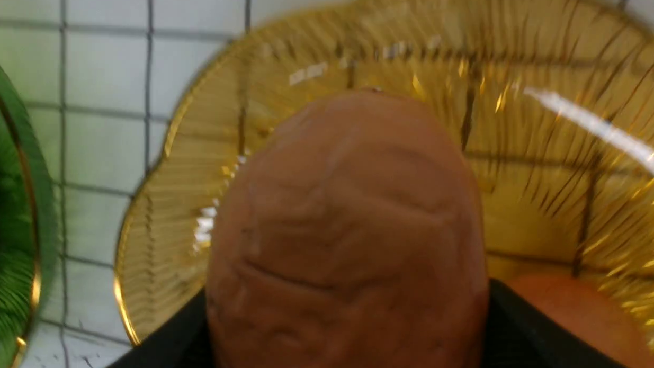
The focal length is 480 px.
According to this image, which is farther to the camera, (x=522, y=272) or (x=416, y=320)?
(x=522, y=272)

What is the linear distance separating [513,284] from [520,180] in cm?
3.9

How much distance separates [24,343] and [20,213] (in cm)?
6.4

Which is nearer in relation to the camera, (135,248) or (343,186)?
(343,186)

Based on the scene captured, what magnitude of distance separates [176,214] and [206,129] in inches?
1.46

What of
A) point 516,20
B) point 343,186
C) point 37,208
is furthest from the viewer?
point 37,208

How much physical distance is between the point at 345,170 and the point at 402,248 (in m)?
0.016

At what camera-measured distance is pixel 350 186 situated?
8.0cm

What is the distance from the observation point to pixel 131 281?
0.633ft

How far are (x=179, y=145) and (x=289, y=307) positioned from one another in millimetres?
122

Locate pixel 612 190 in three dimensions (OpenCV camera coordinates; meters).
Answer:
(0.103, 0.002, 0.173)

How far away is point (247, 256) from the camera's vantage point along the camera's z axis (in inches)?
3.28

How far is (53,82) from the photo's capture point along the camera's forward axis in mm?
232

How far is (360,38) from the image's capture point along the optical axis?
183mm

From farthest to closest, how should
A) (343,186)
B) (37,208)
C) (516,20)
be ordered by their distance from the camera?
(37,208) > (516,20) > (343,186)

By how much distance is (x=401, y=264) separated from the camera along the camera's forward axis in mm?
80

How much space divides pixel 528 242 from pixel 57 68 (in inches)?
8.78

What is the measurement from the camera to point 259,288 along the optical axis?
8.2 cm

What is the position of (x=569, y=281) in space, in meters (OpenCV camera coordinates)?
(0.090, 0.037, 0.178)

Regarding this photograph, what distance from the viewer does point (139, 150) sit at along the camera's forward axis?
22.5 cm

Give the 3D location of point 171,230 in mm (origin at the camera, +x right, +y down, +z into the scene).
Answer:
(-64, 19, 198)

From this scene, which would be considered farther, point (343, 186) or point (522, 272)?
point (522, 272)

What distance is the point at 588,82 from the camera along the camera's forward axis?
16.8 centimetres
